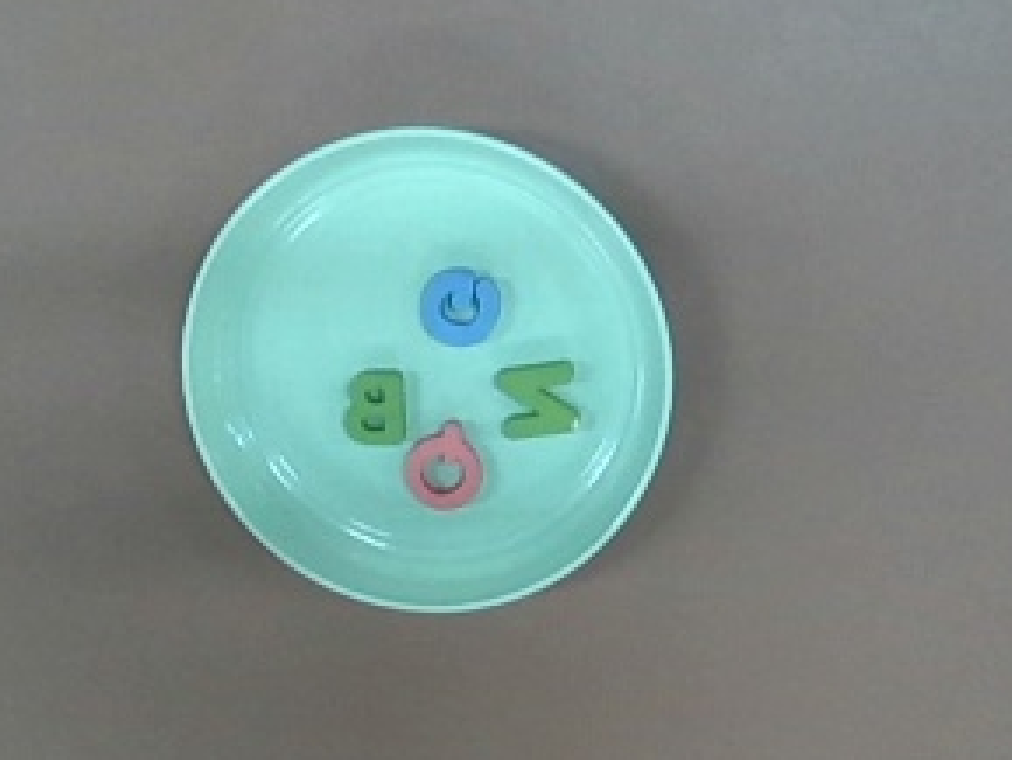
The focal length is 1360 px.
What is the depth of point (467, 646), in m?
0.60
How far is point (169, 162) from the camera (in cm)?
55.5
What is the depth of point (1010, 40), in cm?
51.8
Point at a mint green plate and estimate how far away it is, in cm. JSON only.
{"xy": [330, 376], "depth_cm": 56.9}
